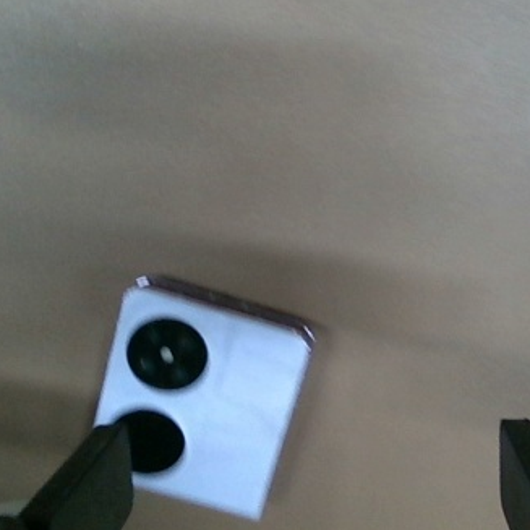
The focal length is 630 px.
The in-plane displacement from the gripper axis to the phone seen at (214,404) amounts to 4.5 cm to the left and 2.9 cm down.
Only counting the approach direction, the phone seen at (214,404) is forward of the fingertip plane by 8.0 cm.
